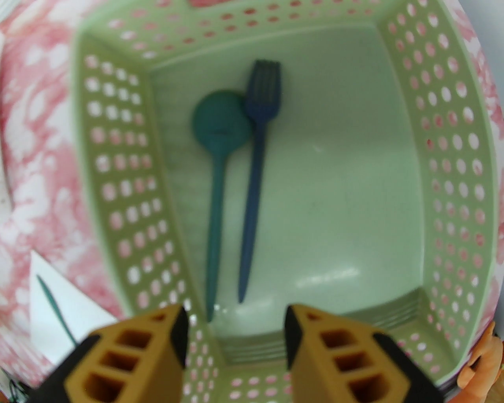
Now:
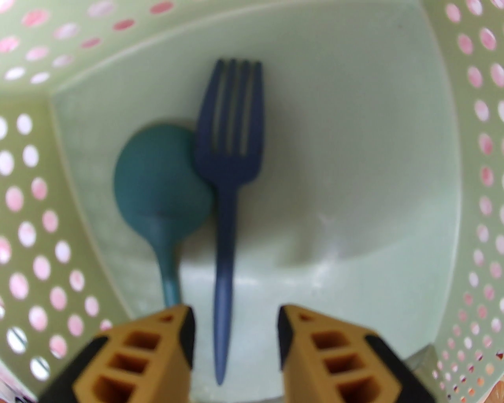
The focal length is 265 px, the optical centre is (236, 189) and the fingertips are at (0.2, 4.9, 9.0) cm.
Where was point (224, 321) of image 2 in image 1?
[251, 230]
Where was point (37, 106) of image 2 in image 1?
[140, 73]
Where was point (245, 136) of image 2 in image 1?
[272, 95]
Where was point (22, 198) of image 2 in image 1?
[131, 118]
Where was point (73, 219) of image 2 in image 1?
[155, 146]
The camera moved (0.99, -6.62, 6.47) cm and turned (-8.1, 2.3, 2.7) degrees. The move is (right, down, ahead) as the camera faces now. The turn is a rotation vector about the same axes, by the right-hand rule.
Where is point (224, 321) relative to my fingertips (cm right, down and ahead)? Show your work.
Same point in image 1: (251, 230)
Lens distortion: too large to triangulate
Depth by eye ≈ 11.5 cm
Right of the camera ≈ -0.6 cm
Down from the camera ≈ 6.4 cm
From the fingertips = (right, down, depth) - fingertips = (-0.6, 6.4, 11.5) - (0.2, 4.9, 9.0) = (-0.8, 1.5, 2.5) cm
Between the fingers? no
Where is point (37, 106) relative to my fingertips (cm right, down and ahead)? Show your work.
Same point in image 1: (140, 73)
Lens distortion: small
Without the rotation = (140, 73) rotated by (8.1, -2.3, -2.7) degrees = (113, 28)
Shift in y = 28 - 106 = -78 px
Pixels from centre = 28 - 189 = -161 px
Depth = (focal length * move down - pixels from centre * move ahead) / shift = (265 * (-6.62) - (-161) * 6.47) / (-78) = (-1754.3 - (-1041.67)) / (-78) = -712.63 / (-78) = 9.1 cm
Right of the camera ≈ -9.5 cm
Down from the camera ≈ -4.0 cm
From the fingertips = (right, down, depth) - fingertips = (-9.5, -4.0, 9.1) - (0.2, 4.9, 9.0) = (-9.7, -8.9, 0.1) cm
Between the fingers? no
